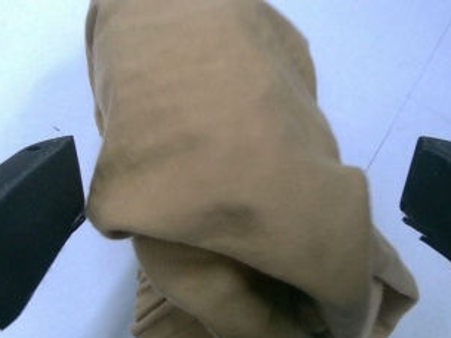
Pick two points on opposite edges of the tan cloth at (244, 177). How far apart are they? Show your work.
Actual size ≈ 5.6 cm
Edge pixels: (93, 177), (364, 177)
Size in pixels = 364 - 93 = 271 px
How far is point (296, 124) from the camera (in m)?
0.065
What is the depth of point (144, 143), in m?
0.075
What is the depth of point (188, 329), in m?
0.095
